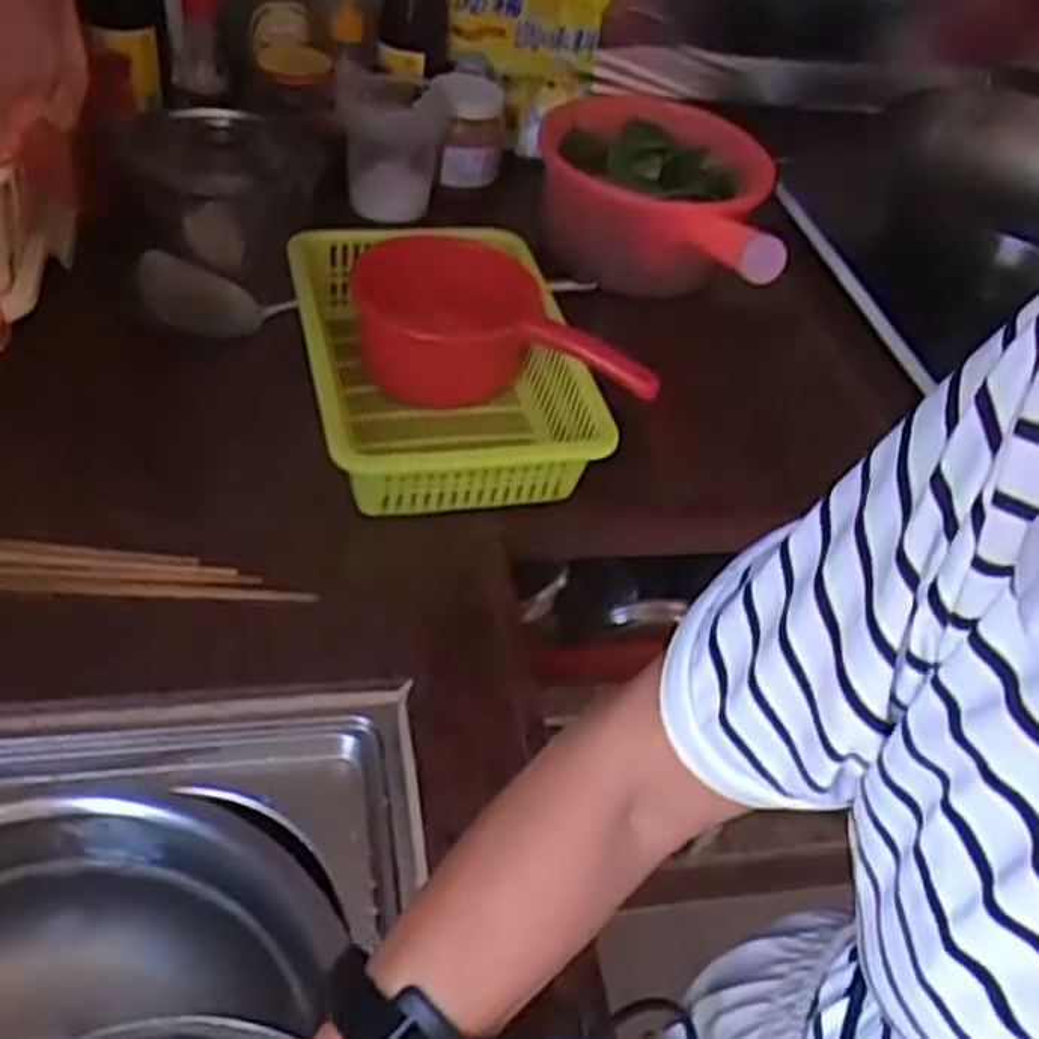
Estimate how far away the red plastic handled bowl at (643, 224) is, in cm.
98.2
